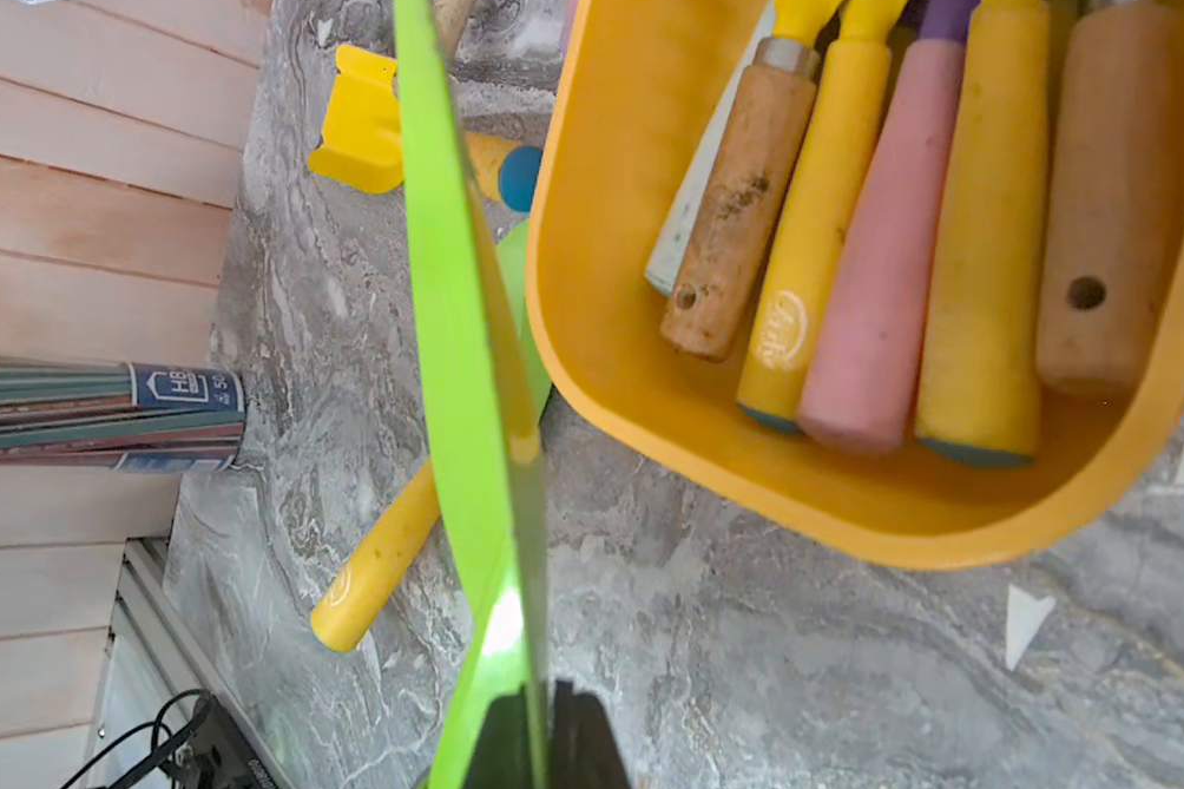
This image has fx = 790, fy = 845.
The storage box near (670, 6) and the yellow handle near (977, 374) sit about 6 inches from each other.
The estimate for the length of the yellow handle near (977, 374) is 4 inches.
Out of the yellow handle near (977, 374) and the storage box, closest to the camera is the yellow handle.
